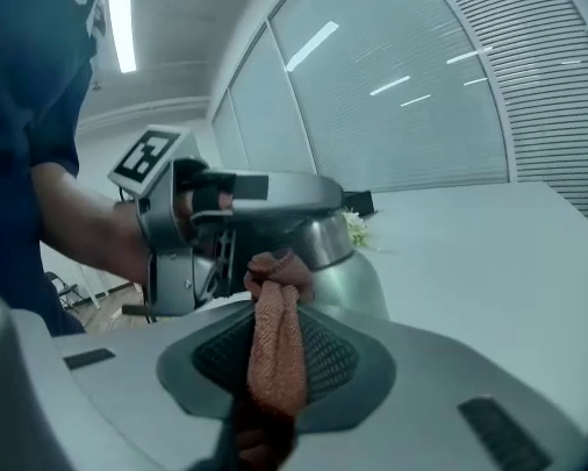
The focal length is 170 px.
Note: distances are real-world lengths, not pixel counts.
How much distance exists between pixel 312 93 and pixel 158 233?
1254mm

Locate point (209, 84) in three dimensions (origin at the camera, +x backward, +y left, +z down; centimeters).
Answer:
(-197.9, 129.7, -235.4)

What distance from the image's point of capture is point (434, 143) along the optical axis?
0.593 meters

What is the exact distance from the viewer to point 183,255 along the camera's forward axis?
105mm

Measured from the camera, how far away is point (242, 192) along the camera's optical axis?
105 millimetres

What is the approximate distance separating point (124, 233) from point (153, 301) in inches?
2.22

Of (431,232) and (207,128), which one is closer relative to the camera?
(431,232)

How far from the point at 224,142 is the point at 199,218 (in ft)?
9.099

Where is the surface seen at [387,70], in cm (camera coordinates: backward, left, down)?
(-56.5, -45.9, -74.7)

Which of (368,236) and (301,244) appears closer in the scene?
(301,244)

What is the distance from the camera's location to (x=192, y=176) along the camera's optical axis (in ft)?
0.346

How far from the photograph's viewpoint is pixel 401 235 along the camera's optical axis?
1.182ft

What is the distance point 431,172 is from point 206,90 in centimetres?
333.9

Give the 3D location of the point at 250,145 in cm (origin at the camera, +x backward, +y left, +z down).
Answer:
(-175.3, 47.6, -99.0)

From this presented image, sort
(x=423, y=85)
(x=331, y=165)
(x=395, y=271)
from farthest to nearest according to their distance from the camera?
(x=331, y=165), (x=423, y=85), (x=395, y=271)

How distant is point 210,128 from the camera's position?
2588mm

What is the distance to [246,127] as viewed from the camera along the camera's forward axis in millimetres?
1668

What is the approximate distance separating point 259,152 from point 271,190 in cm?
178.8

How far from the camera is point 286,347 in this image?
0.089 meters

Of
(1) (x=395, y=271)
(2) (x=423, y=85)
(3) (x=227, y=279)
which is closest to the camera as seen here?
(3) (x=227, y=279)

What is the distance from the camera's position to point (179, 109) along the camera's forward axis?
2.150 m

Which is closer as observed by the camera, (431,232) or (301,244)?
(301,244)

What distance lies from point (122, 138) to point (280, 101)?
2888 mm
